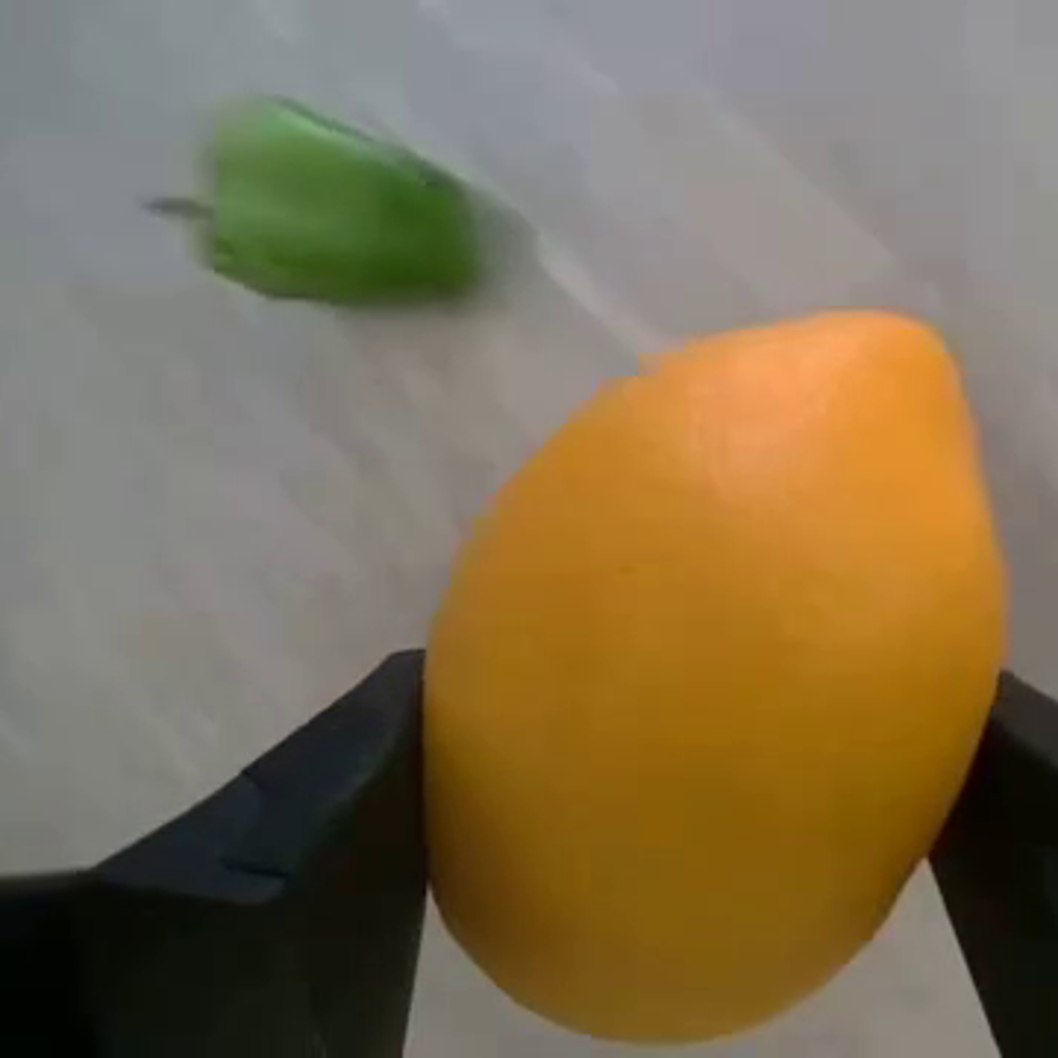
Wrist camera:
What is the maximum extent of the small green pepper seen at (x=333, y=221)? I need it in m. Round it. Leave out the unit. 0.04
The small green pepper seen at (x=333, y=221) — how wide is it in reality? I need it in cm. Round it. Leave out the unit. 2
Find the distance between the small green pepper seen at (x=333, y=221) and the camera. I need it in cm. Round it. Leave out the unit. 12
